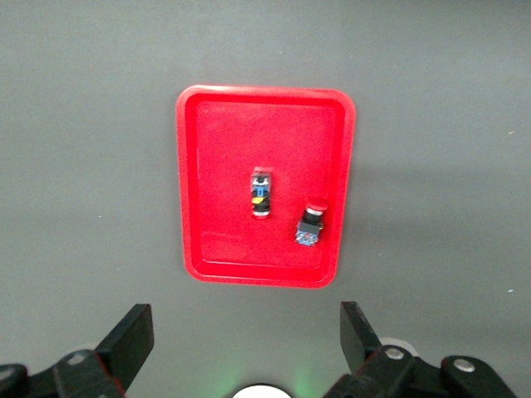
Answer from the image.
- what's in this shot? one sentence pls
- A red tray on a grey surface holds two small multicoloured objects that look like toy vehicles or batteries, with black gripper fingers at the bottom edge.
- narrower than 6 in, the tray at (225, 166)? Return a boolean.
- False
